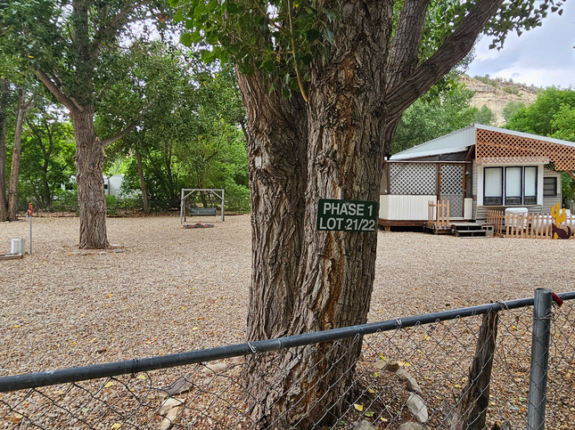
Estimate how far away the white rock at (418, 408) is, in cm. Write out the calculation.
Edges: (408, 396), (427, 420)
Physical span ≈ 17.6 cm
Apparent span = sqrt((427 - 408)^2 + (420 - 396)^2) = 31 px
Focal length ≈ 370 px
Depth = focal length * physical span / apparent span = 370 * 17.6 / 31 = 210.1 cm
